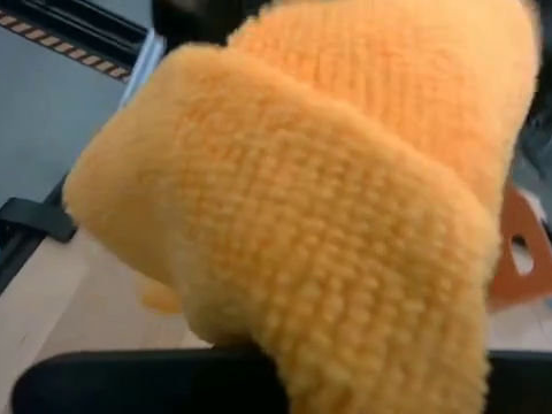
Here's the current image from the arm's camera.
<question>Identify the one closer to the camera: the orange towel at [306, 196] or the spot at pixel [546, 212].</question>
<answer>the orange towel at [306, 196]</answer>
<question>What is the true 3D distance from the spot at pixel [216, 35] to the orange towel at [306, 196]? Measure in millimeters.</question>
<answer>around 130 millimeters</answer>
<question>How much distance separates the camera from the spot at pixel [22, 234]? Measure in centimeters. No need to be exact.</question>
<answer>around 31 centimeters</answer>
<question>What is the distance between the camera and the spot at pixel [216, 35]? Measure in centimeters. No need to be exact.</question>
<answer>around 16 centimeters</answer>
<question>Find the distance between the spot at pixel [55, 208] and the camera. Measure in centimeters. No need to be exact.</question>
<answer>around 32 centimeters</answer>
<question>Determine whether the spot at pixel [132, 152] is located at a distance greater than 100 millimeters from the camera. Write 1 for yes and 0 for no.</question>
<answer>0</answer>
